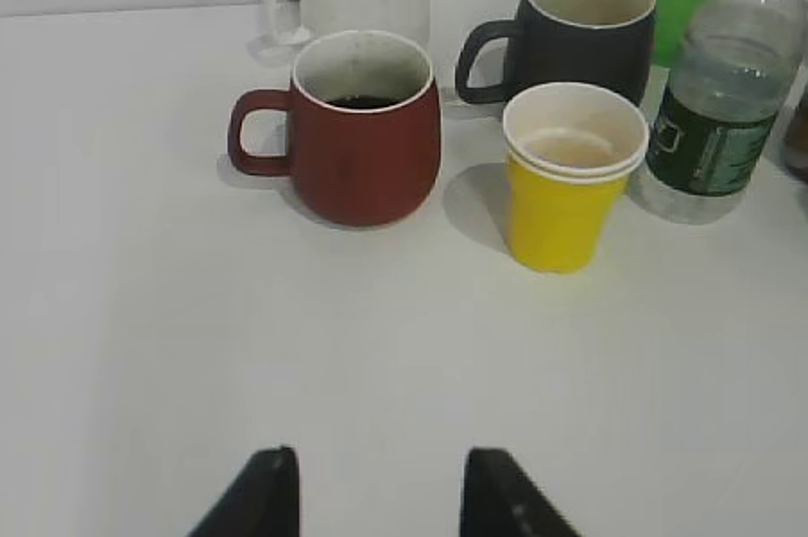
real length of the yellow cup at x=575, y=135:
9.9 centimeters
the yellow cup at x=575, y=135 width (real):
5.7 centimeters
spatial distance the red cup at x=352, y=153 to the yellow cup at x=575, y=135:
12.4 centimeters
